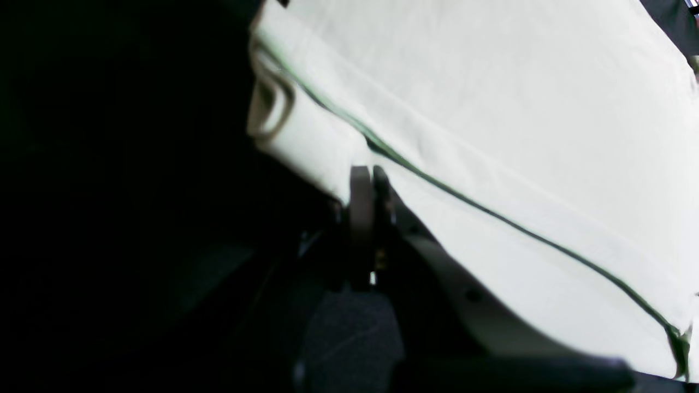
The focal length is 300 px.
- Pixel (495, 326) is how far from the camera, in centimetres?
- Pixel (495, 326) sits about 5.6 centimetres away.
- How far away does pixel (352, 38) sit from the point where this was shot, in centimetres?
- About 14.9 centimetres from the camera.
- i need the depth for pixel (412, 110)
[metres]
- I'd say 0.157 metres.
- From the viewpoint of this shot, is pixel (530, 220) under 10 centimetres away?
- no
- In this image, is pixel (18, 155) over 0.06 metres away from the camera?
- yes
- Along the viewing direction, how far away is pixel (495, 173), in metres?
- It's 0.174 metres away.
